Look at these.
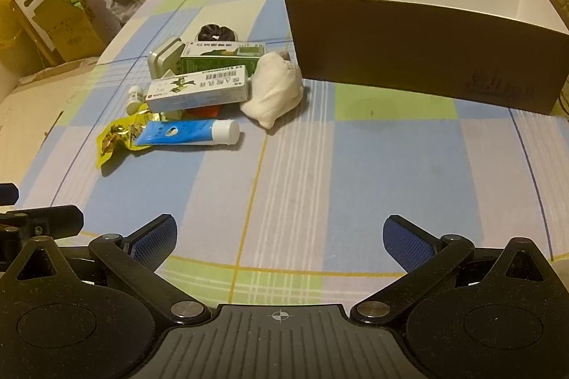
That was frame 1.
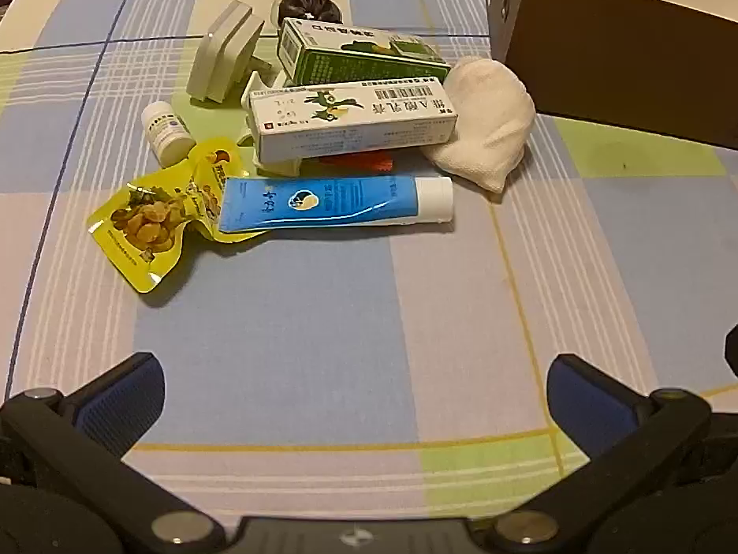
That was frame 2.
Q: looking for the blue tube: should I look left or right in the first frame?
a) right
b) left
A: b
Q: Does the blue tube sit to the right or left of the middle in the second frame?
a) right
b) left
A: b
